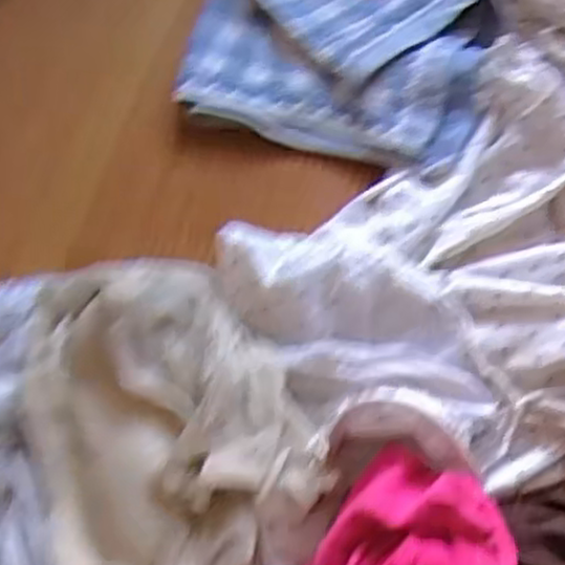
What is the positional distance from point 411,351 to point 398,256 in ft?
0.22

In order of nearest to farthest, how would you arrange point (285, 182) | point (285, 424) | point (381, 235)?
point (285, 424)
point (381, 235)
point (285, 182)

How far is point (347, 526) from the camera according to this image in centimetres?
45.6

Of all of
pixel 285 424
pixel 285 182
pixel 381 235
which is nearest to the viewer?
pixel 285 424

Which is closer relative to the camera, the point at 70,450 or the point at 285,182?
the point at 70,450

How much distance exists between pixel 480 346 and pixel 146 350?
0.702 ft

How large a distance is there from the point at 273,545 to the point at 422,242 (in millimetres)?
218

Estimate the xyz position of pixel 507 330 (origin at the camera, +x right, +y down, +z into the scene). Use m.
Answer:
(0.149, 0.032, 0.511)

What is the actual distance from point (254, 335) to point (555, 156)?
0.25 meters

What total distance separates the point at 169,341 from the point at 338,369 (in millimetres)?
111

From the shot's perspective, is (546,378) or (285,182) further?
(285,182)

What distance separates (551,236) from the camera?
55.1 cm

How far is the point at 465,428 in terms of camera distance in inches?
19.25

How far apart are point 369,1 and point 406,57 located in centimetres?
7.3

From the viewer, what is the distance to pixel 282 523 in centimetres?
48.8

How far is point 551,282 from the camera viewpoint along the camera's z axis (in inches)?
20.67

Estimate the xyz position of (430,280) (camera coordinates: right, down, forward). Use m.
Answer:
(0.102, -0.002, 0.535)

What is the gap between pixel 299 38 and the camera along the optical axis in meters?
0.65

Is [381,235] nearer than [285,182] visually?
Yes

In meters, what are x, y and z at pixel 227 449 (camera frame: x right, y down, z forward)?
(-0.030, 0.099, 0.495)

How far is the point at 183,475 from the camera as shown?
1.621ft

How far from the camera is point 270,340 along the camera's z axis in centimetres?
54.5

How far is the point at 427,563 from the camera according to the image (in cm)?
42.9
